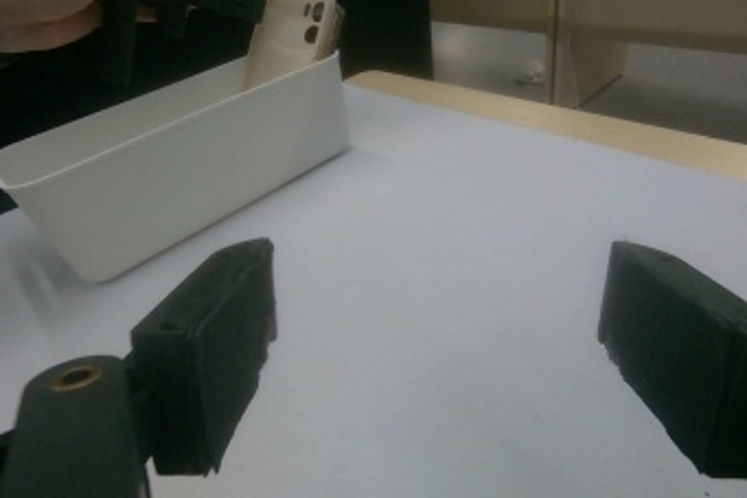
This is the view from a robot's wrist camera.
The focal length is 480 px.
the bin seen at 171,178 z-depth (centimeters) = 36.1
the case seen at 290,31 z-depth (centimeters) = 45.1
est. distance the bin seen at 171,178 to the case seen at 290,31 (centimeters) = 18.8
